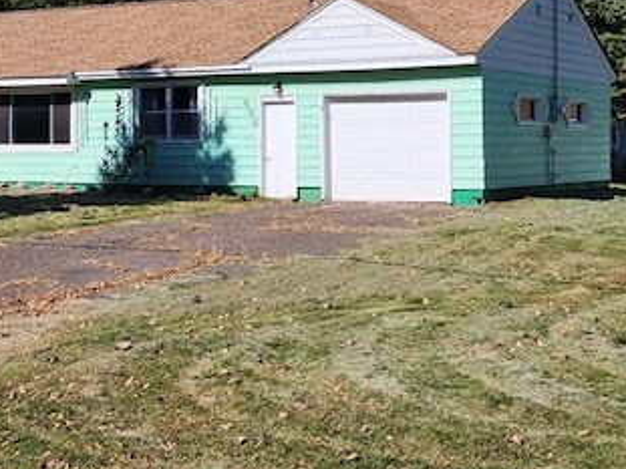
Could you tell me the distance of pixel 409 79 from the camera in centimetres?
1951

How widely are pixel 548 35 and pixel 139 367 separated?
16552mm

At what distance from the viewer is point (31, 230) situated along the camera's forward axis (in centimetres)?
1549

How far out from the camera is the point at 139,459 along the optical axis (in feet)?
18.0

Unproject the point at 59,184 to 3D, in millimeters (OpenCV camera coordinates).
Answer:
(-5713, -1151, 24333)

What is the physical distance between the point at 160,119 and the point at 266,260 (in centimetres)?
1145

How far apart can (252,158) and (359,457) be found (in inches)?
648

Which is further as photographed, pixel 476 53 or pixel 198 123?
pixel 198 123

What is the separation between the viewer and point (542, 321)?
870 cm

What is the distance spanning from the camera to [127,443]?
5760mm

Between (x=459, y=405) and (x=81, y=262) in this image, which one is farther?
(x=81, y=262)

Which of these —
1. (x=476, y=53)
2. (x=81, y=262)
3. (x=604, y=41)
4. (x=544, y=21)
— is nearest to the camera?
(x=81, y=262)

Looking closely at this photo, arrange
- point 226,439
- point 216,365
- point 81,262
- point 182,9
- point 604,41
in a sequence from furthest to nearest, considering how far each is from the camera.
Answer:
1. point 604,41
2. point 182,9
3. point 81,262
4. point 216,365
5. point 226,439

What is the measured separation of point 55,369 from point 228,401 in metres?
1.45

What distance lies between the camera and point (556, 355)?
7.51 metres

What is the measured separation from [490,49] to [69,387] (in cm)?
1360

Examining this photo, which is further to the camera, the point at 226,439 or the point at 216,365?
the point at 216,365

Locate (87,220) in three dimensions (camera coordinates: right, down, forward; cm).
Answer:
(-351, -23, 1685)

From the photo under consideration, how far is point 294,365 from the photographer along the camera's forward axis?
7.26 meters

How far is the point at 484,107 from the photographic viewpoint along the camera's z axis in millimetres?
18770

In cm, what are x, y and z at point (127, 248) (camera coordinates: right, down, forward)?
(-232, 17, 1354)

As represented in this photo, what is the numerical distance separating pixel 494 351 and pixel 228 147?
14894mm

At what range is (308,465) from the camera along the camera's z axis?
535 cm
